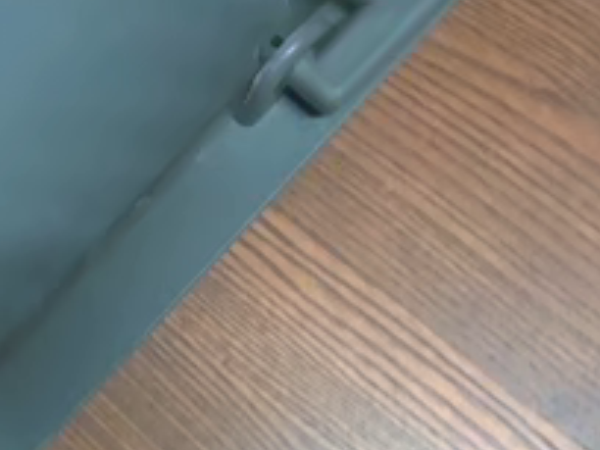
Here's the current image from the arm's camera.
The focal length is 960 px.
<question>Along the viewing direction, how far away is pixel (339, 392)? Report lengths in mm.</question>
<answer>425 mm</answer>
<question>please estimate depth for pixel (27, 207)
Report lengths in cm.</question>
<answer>40.9 cm</answer>
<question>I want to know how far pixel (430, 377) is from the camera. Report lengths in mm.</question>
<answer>431 mm</answer>
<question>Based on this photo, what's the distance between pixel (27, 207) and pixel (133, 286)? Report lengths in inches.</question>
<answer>10.9 in</answer>
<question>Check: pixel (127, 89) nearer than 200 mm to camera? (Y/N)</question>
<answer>N</answer>
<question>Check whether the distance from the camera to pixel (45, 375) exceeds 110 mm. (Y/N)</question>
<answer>Y</answer>
